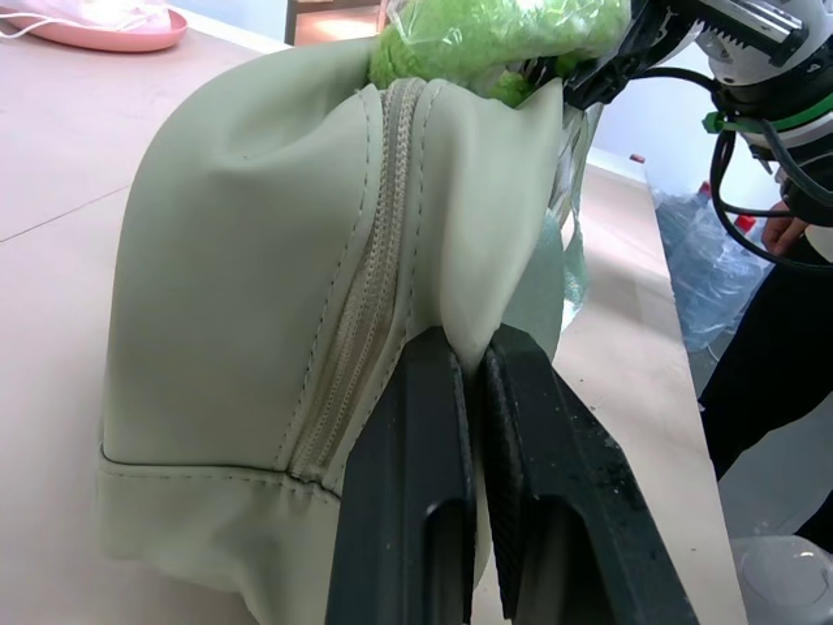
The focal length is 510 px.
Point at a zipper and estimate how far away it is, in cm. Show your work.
Pixel: (362, 328)
Edge pixels: (319, 476), (420, 80)
Size in the image = sqrt((420 - 319)^2 + (476 - 80)^2) = 409 px
Actual size ≈ 8.3 cm
Distance = focal length * actual size / size in the image = 510 * 8.3 / 409 = 10.3 cm
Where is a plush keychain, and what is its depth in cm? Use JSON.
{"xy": [464, 42], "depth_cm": 11.8}
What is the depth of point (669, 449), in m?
0.266
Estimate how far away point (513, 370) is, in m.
0.072
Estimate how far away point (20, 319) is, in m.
0.218
